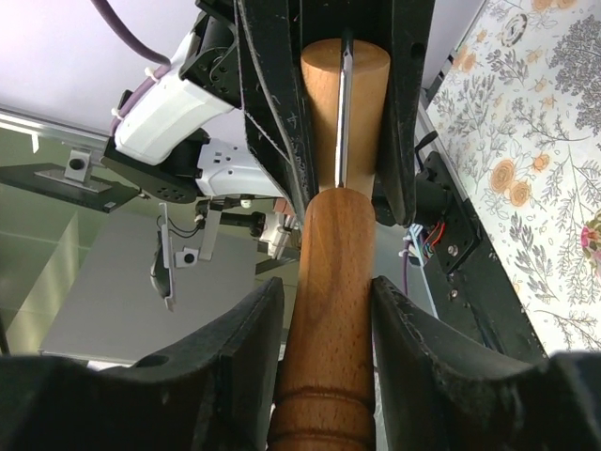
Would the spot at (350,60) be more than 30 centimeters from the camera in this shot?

No.

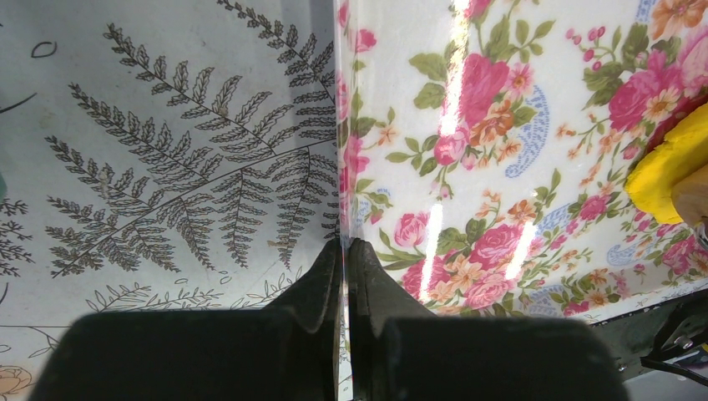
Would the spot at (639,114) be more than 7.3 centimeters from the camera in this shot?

Yes.

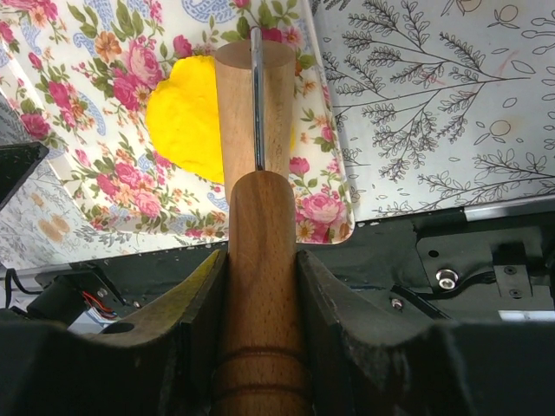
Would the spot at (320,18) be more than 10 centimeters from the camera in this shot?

Yes.

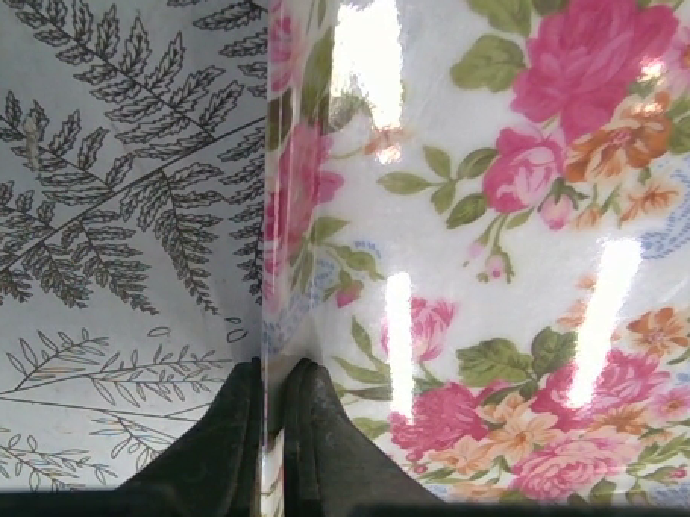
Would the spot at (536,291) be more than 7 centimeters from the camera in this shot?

Yes.

